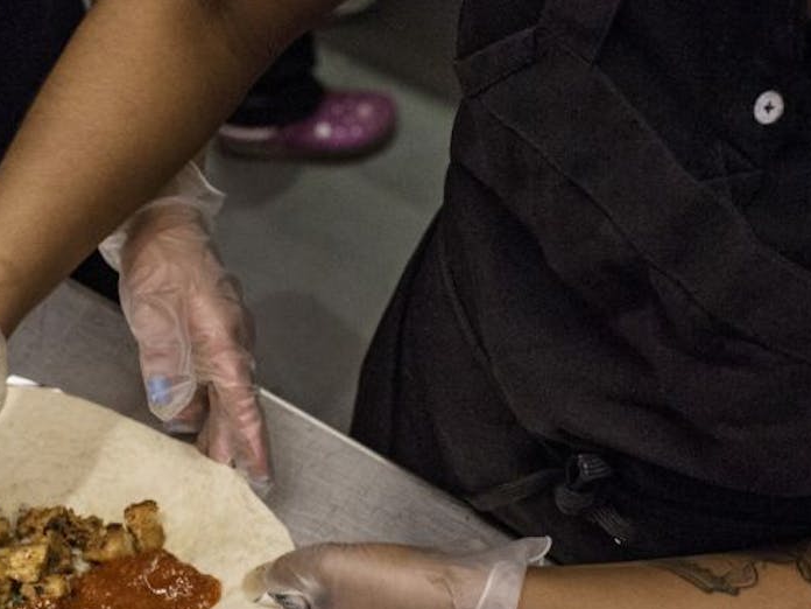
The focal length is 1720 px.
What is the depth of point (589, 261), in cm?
78.3
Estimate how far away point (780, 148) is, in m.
0.731
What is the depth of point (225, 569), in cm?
87.9
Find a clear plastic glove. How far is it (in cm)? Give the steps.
Pixel: (191, 324)
Edge pixels: (157, 198), (260, 490)
Apparent size = sqrt((260 - 157)^2 + (490 - 198)^2) = 310 px
Physical size ≈ 16.9 cm
Depth = focal length * physical size / apparent size = 1720 * 16.9 / 310 = 93.8 cm
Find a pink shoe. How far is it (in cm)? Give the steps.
Pixel: (321, 130)
Edge pixels: (219, 147), (395, 117)
Apparent size = sqrt((395 - 219)^2 + (147 - 117)^2) = 179 px
Physical size ≈ 16.6 cm
Depth = focal length * physical size / apparent size = 1720 * 16.6 / 179 = 159.5 cm
